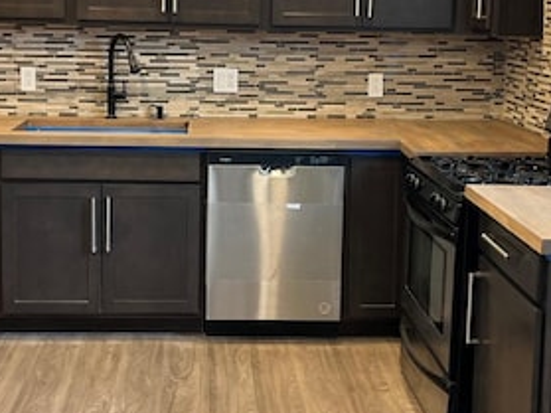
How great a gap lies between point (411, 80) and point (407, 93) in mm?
74

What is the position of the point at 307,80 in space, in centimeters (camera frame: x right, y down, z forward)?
(16, -65, 433)

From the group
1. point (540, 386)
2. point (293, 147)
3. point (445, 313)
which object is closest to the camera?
point (540, 386)

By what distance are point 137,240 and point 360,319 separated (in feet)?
3.50

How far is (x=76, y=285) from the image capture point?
3.84 m

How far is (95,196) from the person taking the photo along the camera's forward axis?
3.76 m

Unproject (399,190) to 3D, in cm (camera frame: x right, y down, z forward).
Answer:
(55, -7, 382)

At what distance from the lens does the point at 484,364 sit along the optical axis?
279cm

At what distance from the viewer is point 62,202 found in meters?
3.76

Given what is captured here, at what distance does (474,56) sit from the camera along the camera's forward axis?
4.40 m

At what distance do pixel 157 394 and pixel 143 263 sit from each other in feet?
2.23

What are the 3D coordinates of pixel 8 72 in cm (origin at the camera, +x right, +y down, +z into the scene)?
(-134, -67, 420)

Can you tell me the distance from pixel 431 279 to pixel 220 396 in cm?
93

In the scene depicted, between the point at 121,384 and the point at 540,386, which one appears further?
the point at 121,384

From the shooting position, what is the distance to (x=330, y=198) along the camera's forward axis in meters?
3.81

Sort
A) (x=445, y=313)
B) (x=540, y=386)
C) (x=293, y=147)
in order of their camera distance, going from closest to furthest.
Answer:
(x=540, y=386)
(x=445, y=313)
(x=293, y=147)

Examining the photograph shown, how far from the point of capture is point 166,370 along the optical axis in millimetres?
3580

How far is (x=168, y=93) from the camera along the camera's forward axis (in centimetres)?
429

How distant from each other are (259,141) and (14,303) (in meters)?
1.31

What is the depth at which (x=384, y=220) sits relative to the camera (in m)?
3.84

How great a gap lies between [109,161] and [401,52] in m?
1.62

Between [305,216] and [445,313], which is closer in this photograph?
[445,313]

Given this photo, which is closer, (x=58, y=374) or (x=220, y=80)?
(x=58, y=374)
